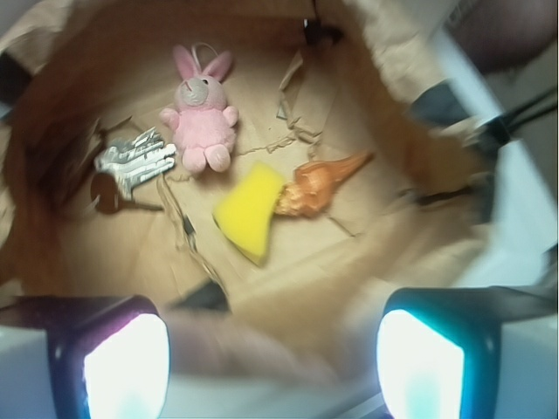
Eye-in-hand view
Of the point at column 483, row 223 and the point at column 338, row 112, the one in front from the camera's view is the point at column 483, row 223.
Of the point at column 403, row 58 and the point at column 153, row 130, the one in front from the camera's view is the point at column 403, row 58.
From the lens, the point at column 86, row 217 is about 0.201 m away.
The estimated distance from the point at column 153, row 130 to the point at column 338, row 112 is 0.140 m.
The distance between the lens and the point at column 257, row 133 is 0.219 m.
The 3D distance between the point at column 257, row 133 and the point at column 86, row 217 comes to 0.139 m.
